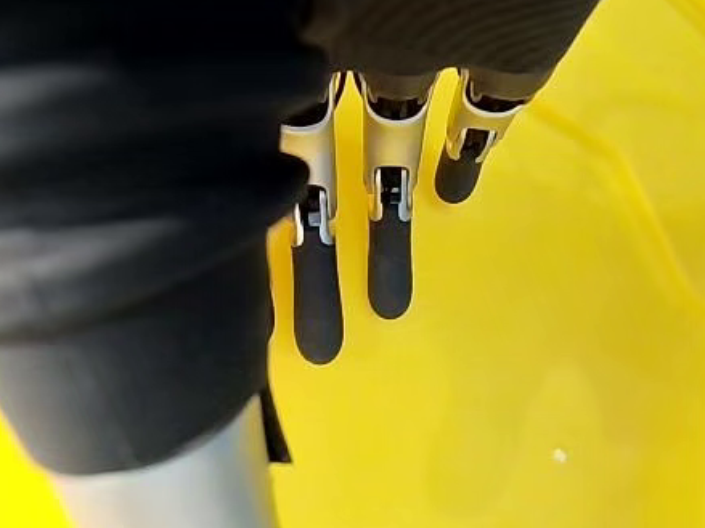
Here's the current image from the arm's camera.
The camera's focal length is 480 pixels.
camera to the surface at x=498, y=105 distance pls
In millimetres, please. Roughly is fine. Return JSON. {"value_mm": 116}
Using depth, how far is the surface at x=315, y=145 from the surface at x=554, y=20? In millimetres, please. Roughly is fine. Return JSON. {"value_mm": 67}
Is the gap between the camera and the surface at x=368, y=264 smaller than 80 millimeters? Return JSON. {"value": false}
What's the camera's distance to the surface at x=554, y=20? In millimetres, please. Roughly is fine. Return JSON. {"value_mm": 69}
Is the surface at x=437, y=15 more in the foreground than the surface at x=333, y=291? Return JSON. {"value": true}
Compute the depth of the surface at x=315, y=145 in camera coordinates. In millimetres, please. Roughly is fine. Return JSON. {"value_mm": 124}
